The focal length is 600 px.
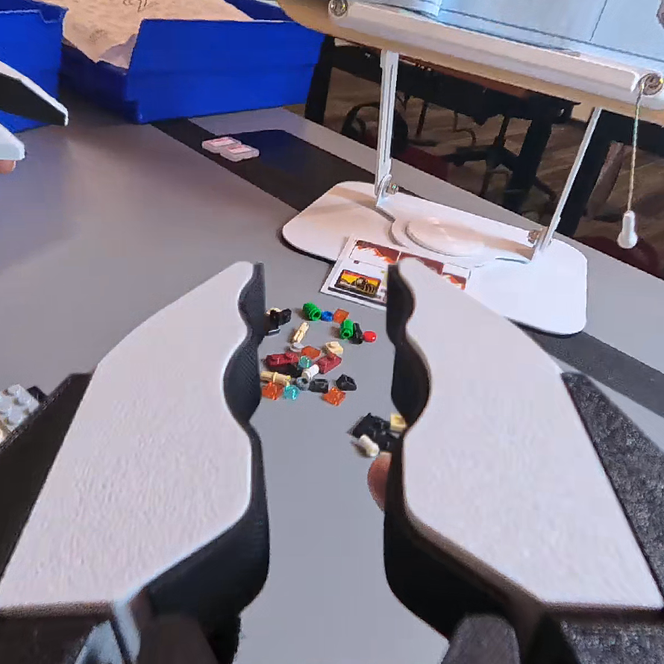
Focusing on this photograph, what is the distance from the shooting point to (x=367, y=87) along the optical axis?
3.649 metres

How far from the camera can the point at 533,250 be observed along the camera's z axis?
0.470 m

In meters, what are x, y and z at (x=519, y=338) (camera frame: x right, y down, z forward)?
(0.032, 0.001, 0.102)

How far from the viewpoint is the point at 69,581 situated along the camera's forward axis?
6.6cm

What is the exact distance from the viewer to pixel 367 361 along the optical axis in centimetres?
33.8

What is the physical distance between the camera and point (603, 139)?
180.6 centimetres

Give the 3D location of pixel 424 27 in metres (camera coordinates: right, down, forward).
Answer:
(0.056, -0.184, 0.351)

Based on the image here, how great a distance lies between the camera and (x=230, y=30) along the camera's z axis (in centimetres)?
61.5

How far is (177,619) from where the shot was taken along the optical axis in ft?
0.202

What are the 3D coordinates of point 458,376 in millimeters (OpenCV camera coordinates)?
(20, 6, 94)

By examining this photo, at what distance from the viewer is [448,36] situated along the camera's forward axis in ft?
1.134

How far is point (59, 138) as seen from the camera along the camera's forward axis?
535mm
